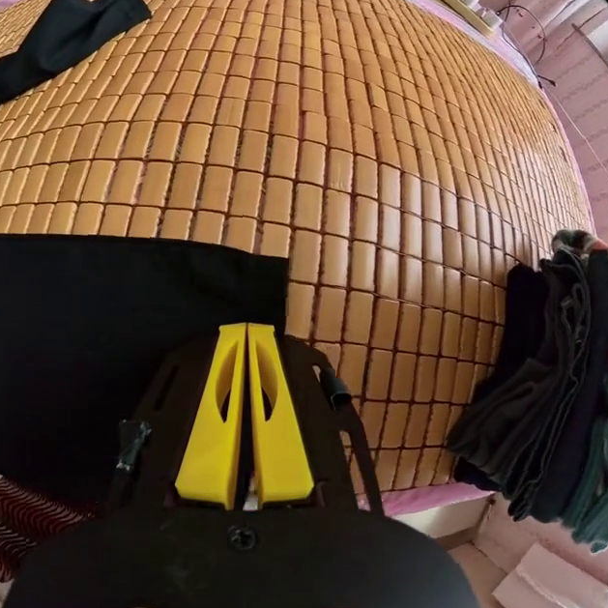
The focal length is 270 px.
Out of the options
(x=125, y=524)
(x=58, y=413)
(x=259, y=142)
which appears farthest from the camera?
(x=259, y=142)

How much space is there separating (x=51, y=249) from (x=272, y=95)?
0.213 meters

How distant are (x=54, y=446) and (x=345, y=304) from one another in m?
0.233

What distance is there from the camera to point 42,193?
5.22 inches

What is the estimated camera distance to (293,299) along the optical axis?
0.579 feet

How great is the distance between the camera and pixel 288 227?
181 mm

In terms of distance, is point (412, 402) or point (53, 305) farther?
point (412, 402)

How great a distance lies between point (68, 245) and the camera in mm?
133

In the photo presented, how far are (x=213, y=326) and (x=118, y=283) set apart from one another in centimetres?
6.7

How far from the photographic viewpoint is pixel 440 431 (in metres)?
0.203

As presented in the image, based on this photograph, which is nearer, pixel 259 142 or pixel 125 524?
pixel 125 524

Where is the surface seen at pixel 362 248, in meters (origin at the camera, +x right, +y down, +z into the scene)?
(0.043, -0.040, 0.195)

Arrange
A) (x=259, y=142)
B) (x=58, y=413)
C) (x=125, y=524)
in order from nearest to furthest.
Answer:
(x=125, y=524) < (x=58, y=413) < (x=259, y=142)

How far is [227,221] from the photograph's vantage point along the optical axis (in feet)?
0.557

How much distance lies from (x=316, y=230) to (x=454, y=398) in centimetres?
17.9

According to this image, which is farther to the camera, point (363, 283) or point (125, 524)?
point (363, 283)

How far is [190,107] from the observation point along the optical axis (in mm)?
172

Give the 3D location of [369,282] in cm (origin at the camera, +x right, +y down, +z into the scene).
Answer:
(4.7, -1.5, 19.4)

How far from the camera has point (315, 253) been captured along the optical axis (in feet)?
0.603

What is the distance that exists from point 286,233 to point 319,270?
0.108 feet

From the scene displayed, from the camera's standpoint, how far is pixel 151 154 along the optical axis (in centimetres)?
15.9

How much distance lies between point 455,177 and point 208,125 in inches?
9.02

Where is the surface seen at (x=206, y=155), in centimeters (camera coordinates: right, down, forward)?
(-6.6, -11.0, 17.2)
